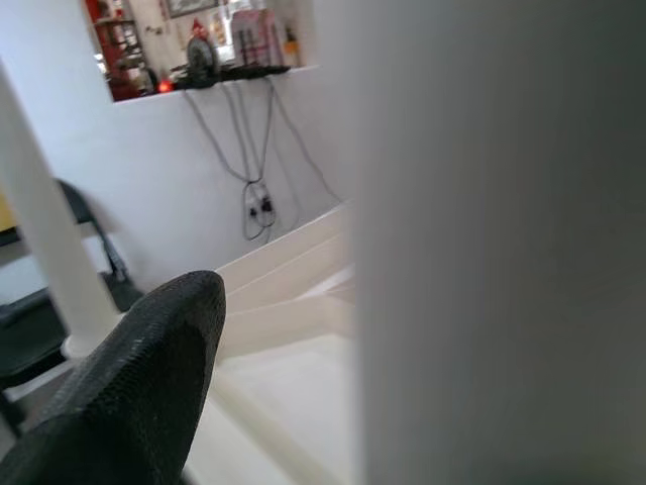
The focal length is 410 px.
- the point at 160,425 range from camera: 6.5cm.
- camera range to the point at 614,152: 12.0cm.
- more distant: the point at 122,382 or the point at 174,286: The point at 174,286.
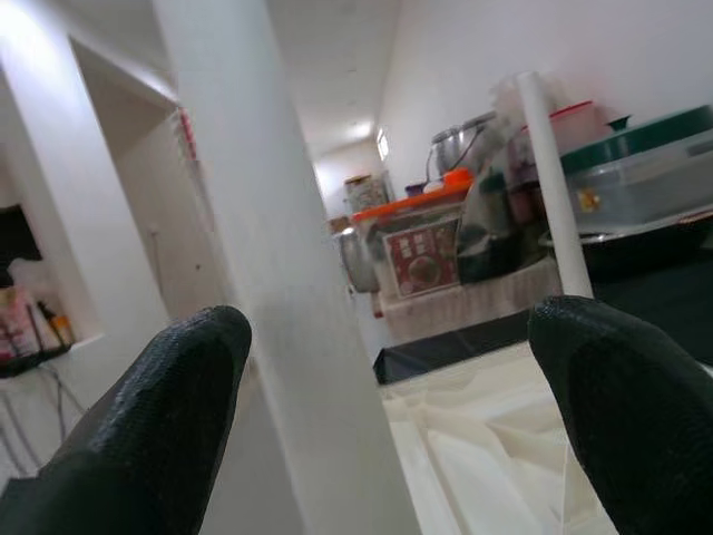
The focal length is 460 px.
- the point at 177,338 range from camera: 7.6cm.
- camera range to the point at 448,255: 129.3cm.
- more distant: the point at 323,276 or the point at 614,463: The point at 323,276.
